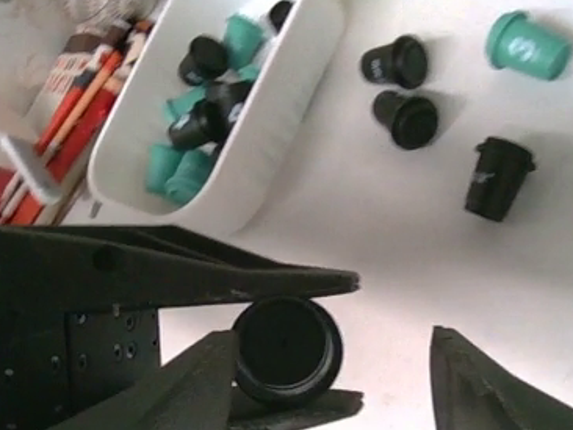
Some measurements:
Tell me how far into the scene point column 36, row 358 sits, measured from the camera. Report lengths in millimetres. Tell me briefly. Looks like 176 mm.
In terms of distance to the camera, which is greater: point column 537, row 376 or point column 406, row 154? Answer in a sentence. It would be point column 406, row 154.
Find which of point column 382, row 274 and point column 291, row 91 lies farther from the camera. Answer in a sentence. Point column 291, row 91 is farther.
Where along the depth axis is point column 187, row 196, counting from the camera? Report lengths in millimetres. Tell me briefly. Somewhere near 503 mm.
